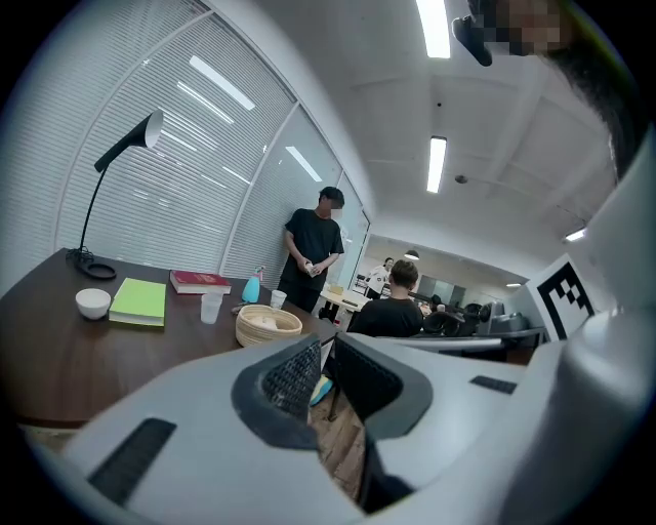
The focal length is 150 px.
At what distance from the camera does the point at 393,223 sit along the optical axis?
3.657 m

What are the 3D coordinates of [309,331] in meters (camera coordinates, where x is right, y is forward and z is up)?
(-0.079, 0.621, -0.304)

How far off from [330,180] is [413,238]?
2.637 meters

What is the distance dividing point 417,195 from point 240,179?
399.8 centimetres

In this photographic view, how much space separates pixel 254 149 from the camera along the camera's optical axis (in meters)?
0.926

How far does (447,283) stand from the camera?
4053 mm

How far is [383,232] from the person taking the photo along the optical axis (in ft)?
12.254

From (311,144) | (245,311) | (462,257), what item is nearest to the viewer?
(245,311)

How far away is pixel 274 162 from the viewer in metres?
1.111

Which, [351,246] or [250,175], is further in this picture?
[351,246]

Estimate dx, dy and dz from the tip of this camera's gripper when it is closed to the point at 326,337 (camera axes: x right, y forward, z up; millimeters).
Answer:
(-13, 508, -277)

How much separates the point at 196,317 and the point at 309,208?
1.476 meters

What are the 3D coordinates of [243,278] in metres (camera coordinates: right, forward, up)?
(-0.689, 1.172, -0.148)

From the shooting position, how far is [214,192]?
81.2 centimetres

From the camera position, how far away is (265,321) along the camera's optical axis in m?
0.475

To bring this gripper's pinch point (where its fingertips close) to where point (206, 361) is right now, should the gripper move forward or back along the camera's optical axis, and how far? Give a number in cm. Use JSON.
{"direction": "back", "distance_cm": 5.1}

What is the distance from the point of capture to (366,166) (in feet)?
8.777

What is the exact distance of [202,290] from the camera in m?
0.565

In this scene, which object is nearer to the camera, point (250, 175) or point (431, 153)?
point (250, 175)

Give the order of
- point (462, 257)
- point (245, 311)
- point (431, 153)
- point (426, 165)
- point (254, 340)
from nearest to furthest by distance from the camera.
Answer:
point (254, 340)
point (245, 311)
point (431, 153)
point (426, 165)
point (462, 257)

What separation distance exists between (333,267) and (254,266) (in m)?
1.537

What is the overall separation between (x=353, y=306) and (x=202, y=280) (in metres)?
1.236

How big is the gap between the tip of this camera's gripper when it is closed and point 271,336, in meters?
0.360

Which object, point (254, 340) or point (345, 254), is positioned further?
point (345, 254)

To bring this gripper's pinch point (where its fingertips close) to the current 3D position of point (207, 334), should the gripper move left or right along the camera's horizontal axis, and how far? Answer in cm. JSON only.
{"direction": "left", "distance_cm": 35.4}

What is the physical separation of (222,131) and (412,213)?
3984mm

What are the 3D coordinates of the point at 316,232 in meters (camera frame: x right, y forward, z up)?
(-0.103, 1.374, 0.254)
